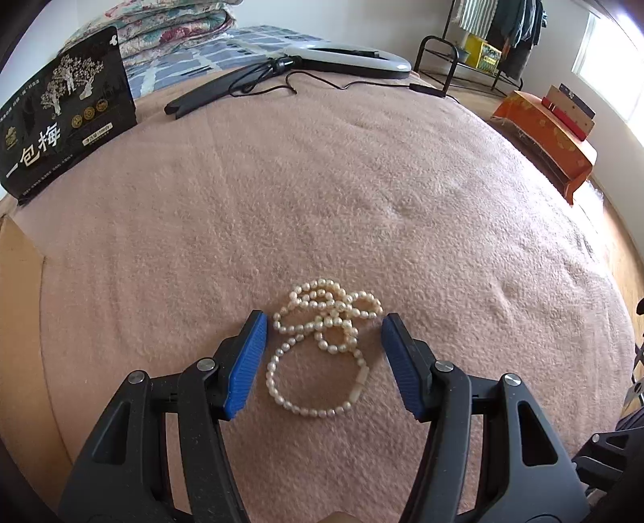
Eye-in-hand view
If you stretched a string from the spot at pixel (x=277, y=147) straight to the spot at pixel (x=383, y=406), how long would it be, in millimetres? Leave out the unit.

195

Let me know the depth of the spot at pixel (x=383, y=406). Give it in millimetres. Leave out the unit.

97

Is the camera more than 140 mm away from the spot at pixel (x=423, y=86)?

yes

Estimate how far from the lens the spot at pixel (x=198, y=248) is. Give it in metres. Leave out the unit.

0.133

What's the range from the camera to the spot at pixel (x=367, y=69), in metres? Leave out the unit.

0.307

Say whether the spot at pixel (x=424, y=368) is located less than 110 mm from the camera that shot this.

yes

